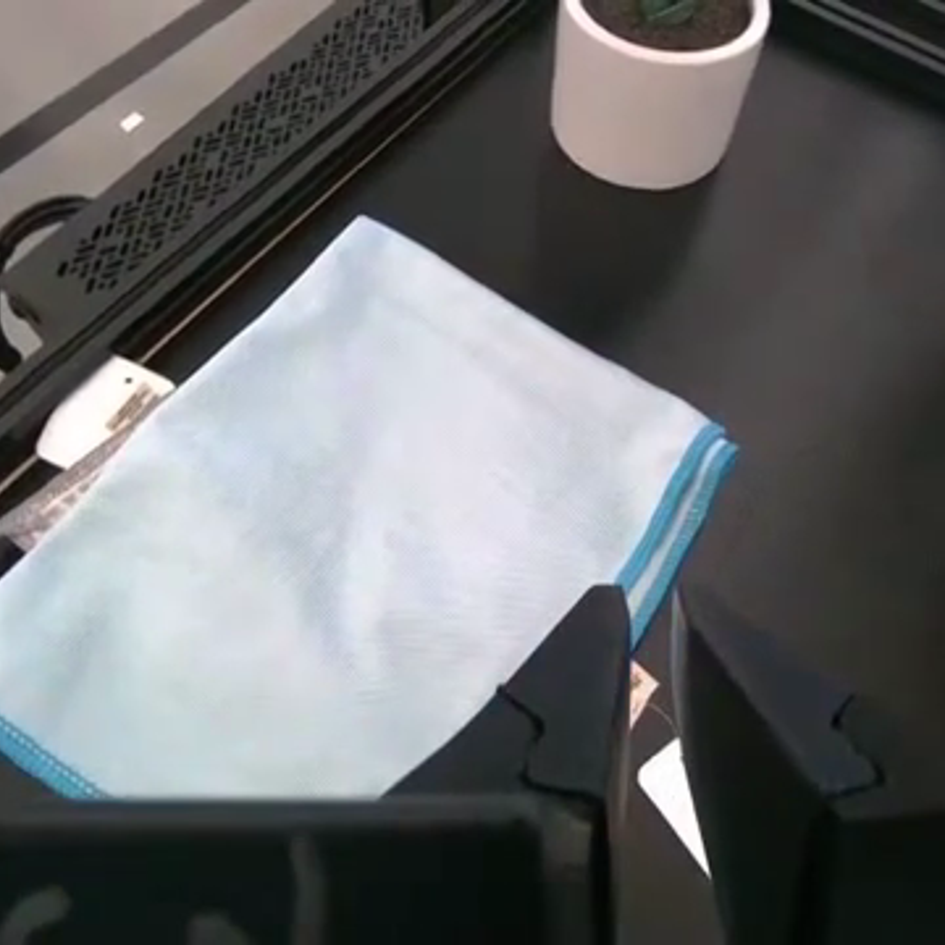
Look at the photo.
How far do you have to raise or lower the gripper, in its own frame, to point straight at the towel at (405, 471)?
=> down: 45 mm
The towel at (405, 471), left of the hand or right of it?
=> left
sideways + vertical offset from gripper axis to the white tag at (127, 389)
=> left: 191 mm, then down: 27 mm
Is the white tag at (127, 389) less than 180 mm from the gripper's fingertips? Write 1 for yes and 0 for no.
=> 0
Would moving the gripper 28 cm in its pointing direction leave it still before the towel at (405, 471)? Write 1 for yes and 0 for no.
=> 0
